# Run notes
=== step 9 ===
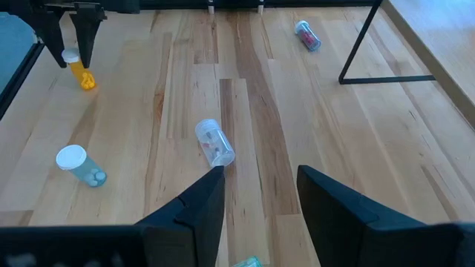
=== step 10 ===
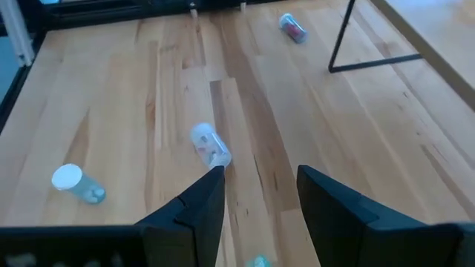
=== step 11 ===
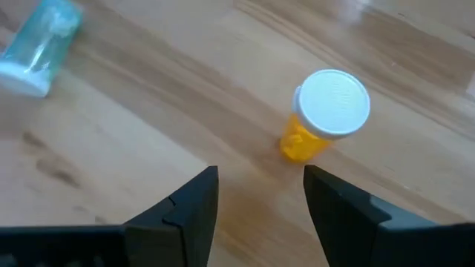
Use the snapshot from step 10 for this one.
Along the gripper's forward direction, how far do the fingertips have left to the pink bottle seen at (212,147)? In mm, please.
190
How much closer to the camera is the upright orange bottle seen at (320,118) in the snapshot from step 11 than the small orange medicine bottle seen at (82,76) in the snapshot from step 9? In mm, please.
275
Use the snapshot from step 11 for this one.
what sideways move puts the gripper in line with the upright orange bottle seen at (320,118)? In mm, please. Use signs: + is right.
+16
